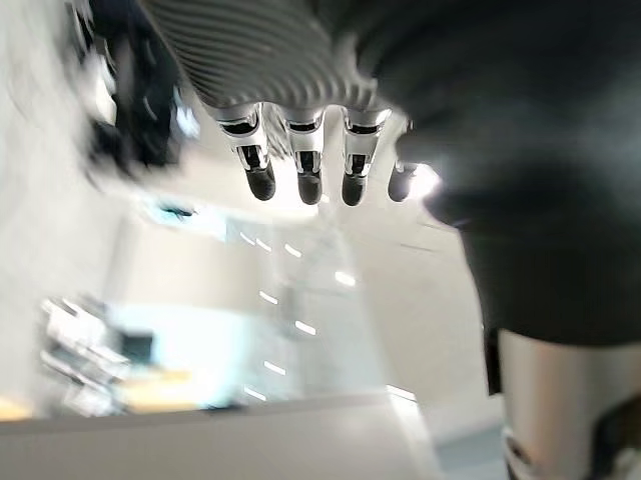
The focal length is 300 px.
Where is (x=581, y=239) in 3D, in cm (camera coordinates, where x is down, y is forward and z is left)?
(-0.3, 6.7, -5.6)

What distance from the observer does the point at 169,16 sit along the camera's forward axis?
7.1cm

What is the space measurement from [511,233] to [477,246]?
0.01 m

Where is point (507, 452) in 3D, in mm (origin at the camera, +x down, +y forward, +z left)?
(70, 106, -62)

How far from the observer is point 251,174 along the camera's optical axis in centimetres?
17.9

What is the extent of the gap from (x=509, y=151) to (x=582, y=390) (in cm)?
8.5

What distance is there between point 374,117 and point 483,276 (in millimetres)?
95

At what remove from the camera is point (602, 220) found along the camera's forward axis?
6.3cm

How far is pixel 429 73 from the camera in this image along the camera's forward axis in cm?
6.5

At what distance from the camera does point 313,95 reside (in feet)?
0.28

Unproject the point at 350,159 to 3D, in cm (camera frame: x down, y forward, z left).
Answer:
(-5.3, 17.3, -1.2)

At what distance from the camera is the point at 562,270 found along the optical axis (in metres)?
0.07

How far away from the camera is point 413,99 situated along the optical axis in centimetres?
6.7

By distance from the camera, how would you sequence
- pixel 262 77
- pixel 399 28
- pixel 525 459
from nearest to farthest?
pixel 399 28 → pixel 262 77 → pixel 525 459

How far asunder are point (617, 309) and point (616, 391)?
0.04 meters

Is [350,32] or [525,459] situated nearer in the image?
[350,32]

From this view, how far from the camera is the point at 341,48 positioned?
0.230ft

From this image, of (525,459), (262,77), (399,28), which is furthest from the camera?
(525,459)

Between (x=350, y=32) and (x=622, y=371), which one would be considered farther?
(x=622, y=371)

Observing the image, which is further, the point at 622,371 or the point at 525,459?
the point at 525,459

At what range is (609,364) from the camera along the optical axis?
0.09 meters

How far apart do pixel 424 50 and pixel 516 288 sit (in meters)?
0.06
